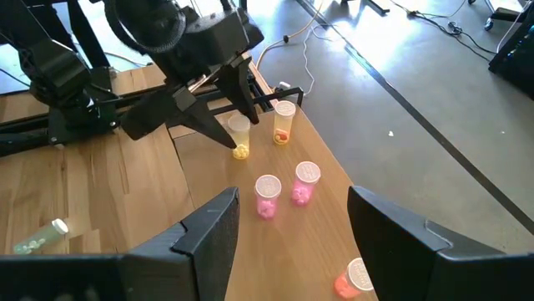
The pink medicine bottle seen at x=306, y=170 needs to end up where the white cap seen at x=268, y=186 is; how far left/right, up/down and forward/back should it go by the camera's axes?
left 4.0 centimetres; down 1.5 centimetres; back 1.3 centimetres
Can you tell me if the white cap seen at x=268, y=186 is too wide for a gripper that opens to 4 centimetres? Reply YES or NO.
NO
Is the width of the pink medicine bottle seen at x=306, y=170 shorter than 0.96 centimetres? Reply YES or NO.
NO
